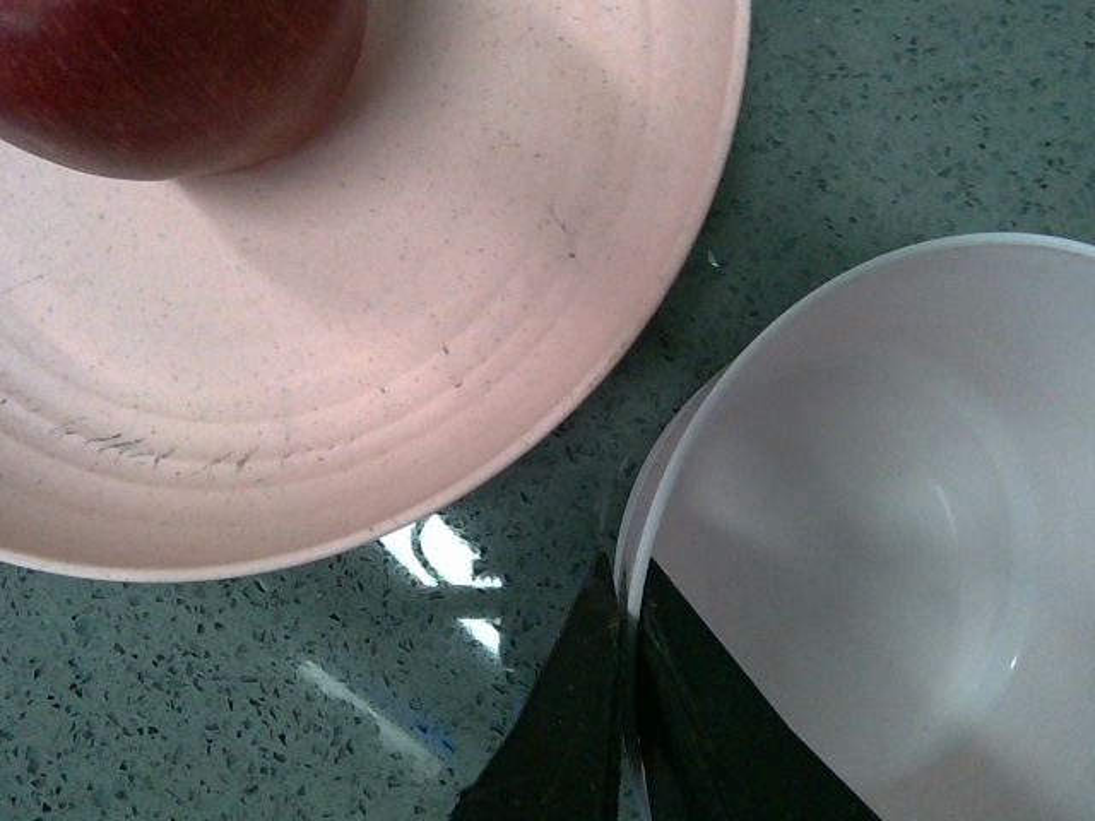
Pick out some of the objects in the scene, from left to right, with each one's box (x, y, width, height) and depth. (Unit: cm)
red apple: [0, 0, 366, 180], 9.5 cm
pink plate: [0, 0, 749, 582], 15.2 cm

